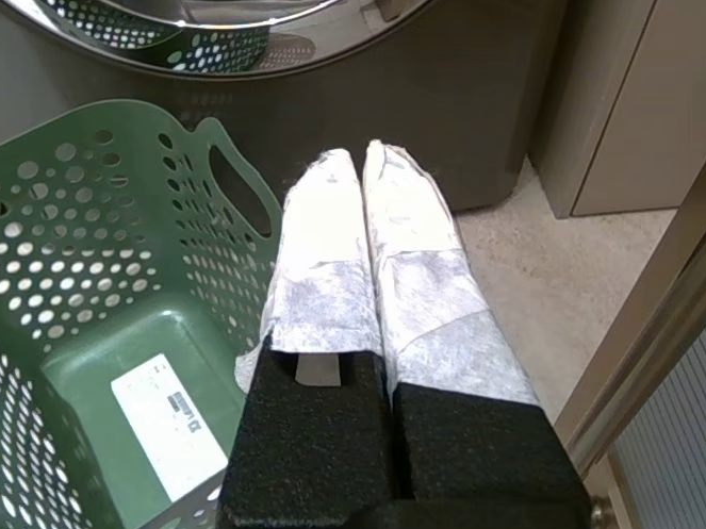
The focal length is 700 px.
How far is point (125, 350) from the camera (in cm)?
80.0
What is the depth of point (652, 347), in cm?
47.9
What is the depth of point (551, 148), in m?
0.859
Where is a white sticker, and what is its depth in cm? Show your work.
Pixel: (169, 427)
Edges: (140, 443), (196, 410)
Apparent size = √((196 − 140)² + (443 − 410)²) = 65 px
Physical size ≈ 6.7 cm
Depth = focal length × physical size ÷ apparent size = 700 × 6.7 ÷ 65 = 72.2 cm
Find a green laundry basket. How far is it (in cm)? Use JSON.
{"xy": [80, 260], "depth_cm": 74.1}
